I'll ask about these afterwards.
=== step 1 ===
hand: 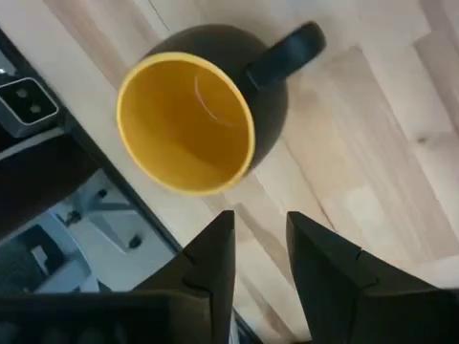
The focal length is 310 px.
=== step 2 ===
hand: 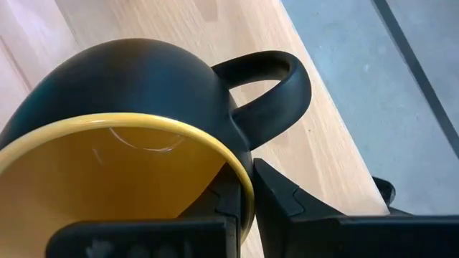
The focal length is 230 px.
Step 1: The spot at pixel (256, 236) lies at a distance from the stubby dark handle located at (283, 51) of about 23 centimeters.
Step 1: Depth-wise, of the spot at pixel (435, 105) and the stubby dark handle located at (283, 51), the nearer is the stubby dark handle located at (283, 51).
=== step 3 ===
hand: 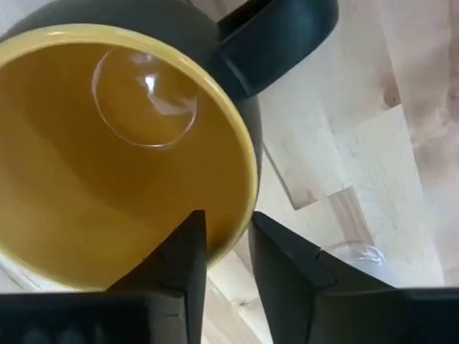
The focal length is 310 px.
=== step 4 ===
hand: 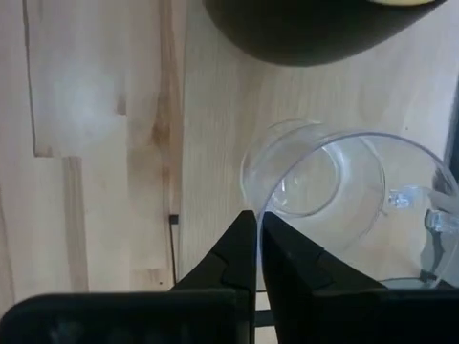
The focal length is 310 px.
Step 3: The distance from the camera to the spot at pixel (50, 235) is 12 centimeters.
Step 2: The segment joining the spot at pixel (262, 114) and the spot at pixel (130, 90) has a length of 5 centimeters.
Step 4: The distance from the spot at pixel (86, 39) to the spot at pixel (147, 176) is 14 centimeters.
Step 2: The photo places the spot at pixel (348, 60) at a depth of 126 centimeters.
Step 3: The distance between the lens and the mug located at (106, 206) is 14 centimeters.
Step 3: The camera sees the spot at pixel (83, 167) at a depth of 14 centimeters.
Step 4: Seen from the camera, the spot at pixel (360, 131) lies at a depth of 21 centimeters.
